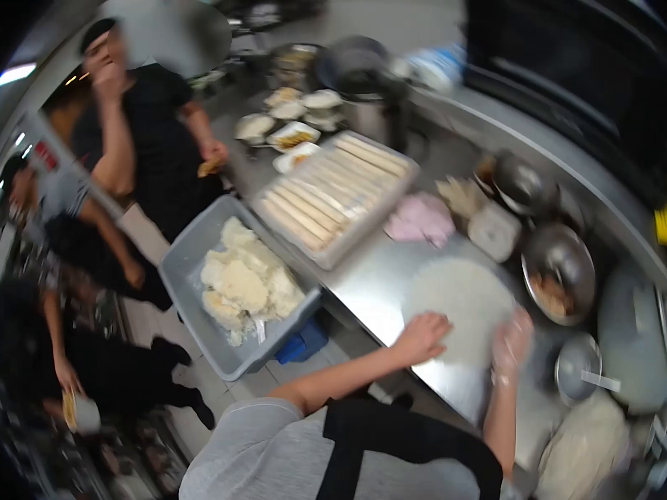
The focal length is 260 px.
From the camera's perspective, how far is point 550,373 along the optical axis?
359mm

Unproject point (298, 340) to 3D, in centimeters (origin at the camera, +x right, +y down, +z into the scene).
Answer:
(-12.1, 30.8, 83.5)

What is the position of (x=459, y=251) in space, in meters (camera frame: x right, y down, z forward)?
(0.303, 0.002, 0.564)

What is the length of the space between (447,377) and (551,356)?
0.261 meters

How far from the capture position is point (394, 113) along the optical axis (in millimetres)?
661

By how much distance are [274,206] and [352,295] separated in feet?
0.895

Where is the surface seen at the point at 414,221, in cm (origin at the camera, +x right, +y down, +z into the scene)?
(19.8, -7.2, 60.8)

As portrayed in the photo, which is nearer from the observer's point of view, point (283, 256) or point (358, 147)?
point (358, 147)

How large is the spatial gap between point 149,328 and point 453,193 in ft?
6.913

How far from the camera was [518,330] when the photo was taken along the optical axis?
36.6 centimetres

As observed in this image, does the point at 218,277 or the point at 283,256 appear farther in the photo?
the point at 283,256

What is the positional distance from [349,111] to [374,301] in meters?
0.556

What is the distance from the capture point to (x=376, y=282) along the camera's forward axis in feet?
1.849

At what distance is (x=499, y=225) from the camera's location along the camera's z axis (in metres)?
0.466

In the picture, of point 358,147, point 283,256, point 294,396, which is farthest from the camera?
point 283,256

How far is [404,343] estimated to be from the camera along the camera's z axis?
1.485 feet

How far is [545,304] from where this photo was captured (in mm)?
390

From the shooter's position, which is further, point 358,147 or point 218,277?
point 218,277

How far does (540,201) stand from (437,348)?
38.4 centimetres

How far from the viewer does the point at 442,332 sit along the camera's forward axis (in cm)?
45.7

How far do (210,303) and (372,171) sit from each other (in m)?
0.682

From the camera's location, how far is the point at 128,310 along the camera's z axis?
5.279 feet

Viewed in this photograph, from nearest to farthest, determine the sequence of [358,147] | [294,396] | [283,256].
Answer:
[294,396]
[358,147]
[283,256]
